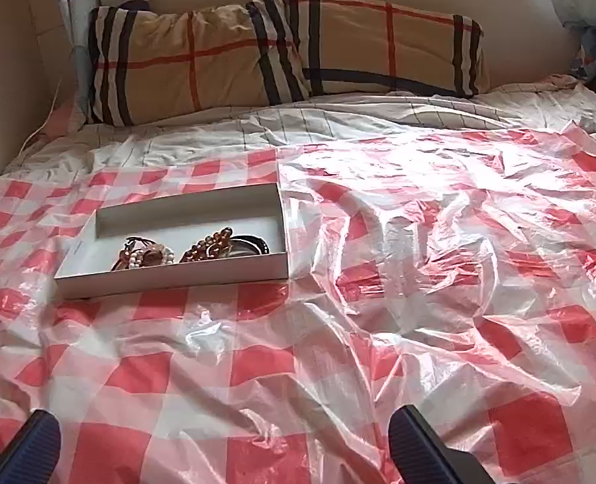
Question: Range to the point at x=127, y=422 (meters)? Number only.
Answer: 0.263

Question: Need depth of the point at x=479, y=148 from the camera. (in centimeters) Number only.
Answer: 75.2

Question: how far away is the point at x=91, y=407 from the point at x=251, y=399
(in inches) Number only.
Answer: 5.1

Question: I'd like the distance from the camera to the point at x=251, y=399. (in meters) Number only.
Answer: 0.294

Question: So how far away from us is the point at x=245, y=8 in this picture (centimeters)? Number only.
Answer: 107.8

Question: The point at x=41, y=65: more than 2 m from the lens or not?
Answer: No

